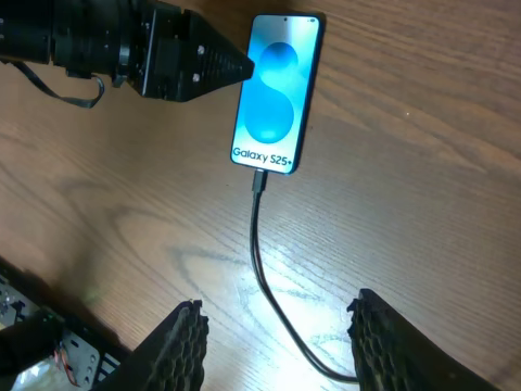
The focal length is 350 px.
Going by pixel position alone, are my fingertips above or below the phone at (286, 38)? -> Below
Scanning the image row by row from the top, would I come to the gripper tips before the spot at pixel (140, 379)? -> Yes
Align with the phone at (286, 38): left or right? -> right
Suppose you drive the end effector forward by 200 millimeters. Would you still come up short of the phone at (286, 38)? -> Yes
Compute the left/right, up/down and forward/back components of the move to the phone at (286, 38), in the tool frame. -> Right: 19 millimeters / up: 66 millimeters / forward: 312 millimeters
